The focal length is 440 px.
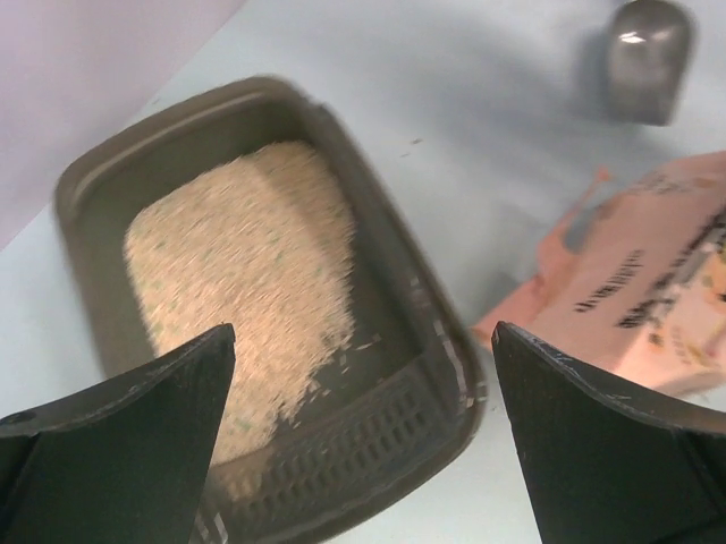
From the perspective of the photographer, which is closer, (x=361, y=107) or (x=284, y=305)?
(x=284, y=305)

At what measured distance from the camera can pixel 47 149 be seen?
16.91 inches

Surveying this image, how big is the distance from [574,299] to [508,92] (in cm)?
26.7

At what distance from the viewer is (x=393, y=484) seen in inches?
11.94

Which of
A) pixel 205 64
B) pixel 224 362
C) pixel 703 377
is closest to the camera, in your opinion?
pixel 224 362

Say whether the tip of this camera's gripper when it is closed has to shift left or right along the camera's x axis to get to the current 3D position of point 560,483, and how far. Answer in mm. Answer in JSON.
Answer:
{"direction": "right", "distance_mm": 45}

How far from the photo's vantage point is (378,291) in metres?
0.413

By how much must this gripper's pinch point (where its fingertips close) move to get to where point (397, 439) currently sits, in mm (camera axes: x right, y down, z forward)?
(23, 97, 161)

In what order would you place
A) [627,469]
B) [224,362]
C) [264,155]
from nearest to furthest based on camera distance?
[627,469]
[224,362]
[264,155]

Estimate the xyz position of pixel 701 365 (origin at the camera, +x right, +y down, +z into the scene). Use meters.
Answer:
(0.207, 0.056, 0.272)

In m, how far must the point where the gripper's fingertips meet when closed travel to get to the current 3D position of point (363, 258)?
0.274

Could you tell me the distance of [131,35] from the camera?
430mm

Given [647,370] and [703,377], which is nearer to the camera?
[647,370]

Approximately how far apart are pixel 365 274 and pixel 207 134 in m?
0.192

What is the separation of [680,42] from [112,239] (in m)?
0.586

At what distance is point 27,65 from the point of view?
14.72 inches

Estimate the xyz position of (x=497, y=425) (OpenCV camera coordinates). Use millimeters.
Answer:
(112, 129, 379)

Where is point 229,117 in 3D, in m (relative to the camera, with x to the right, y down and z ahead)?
(-0.119, -0.138, 0.384)

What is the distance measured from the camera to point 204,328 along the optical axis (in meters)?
0.410

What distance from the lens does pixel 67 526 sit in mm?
69

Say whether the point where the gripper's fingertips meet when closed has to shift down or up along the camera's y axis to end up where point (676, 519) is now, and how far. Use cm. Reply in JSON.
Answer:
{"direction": "down", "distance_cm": 1.8}

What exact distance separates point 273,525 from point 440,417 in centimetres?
13.6

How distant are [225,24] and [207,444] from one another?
529mm

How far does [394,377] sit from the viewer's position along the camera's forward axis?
324mm

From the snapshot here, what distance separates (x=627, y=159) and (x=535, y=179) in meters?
0.094

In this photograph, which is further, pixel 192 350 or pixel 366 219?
pixel 366 219

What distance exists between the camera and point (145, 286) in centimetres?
42.4
